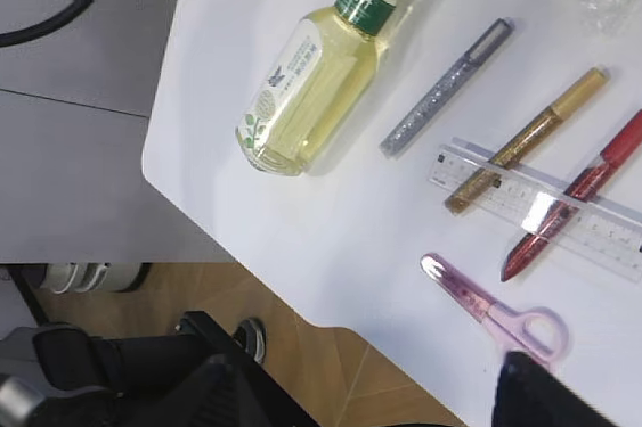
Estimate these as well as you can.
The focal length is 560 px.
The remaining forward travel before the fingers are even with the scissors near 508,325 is 22 cm.
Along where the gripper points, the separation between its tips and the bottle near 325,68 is 36 cm.
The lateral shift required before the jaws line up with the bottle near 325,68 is 2 cm left.
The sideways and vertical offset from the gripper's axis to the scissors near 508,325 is 10 cm right and 13 cm down.
